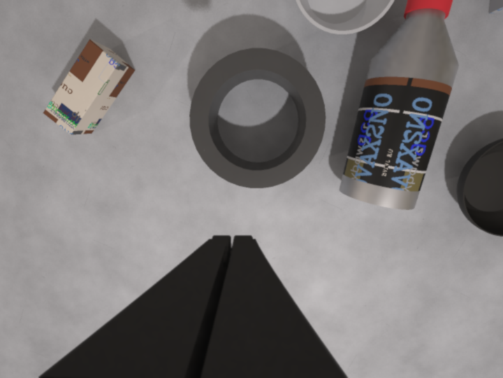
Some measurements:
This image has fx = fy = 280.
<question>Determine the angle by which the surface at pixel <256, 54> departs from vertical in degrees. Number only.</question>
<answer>90</answer>
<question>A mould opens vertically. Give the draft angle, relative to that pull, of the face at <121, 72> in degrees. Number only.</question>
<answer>0</answer>
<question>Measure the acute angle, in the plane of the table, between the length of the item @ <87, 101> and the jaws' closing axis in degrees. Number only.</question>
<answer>49</answer>
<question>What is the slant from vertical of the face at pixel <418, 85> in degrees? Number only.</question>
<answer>80</answer>
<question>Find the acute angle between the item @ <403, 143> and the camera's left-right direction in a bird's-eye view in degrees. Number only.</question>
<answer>81</answer>
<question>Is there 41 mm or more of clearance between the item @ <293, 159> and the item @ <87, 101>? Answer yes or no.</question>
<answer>Yes.</answer>
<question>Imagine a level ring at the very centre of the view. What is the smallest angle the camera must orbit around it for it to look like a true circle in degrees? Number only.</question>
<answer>13</answer>
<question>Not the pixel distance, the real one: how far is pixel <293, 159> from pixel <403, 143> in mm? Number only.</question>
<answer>80</answer>
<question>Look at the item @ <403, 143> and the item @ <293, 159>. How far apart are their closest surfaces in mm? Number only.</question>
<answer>29</answer>
